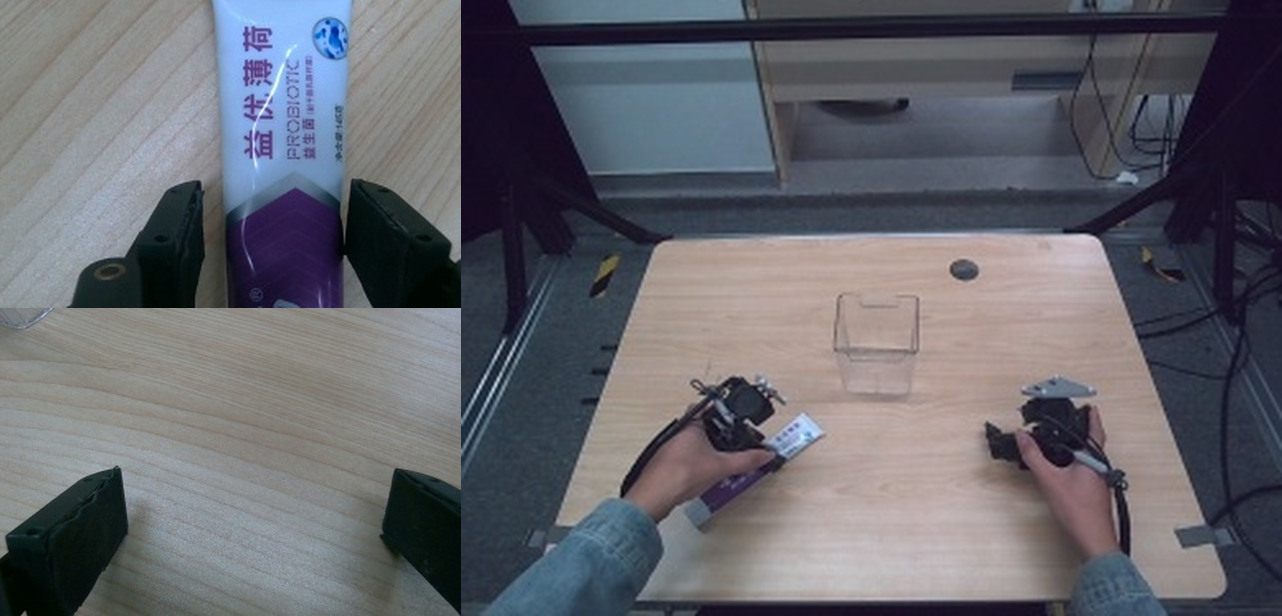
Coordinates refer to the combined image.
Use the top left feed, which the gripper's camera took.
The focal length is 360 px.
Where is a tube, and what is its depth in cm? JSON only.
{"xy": [285, 196], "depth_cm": 9.9}
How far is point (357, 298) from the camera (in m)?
0.12
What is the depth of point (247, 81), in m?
0.10
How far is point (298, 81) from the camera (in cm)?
10.3
